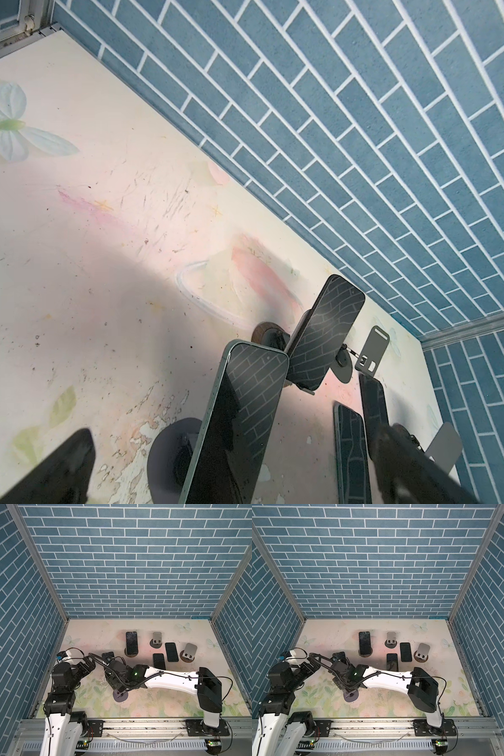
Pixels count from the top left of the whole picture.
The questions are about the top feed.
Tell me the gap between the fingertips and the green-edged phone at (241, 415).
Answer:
149 millimetres away.
